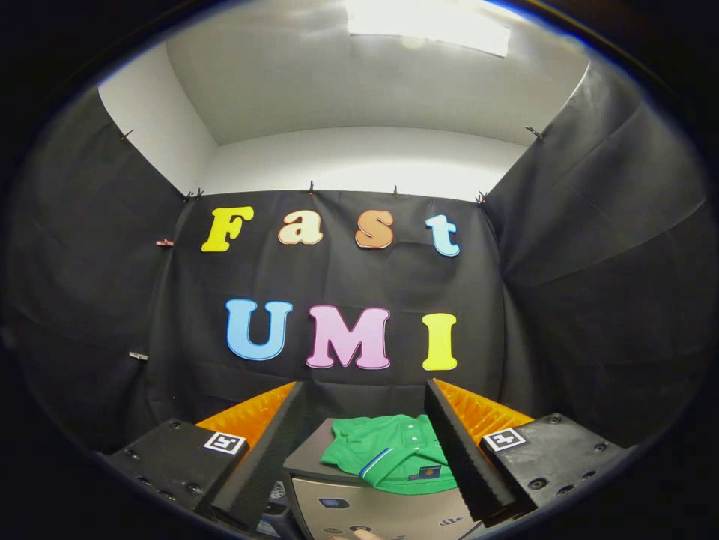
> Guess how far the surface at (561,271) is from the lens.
0.67m
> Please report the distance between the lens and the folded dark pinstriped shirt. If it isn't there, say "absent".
absent
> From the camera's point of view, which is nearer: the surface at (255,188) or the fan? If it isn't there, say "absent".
absent
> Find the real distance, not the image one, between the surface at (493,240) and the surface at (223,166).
2.54m
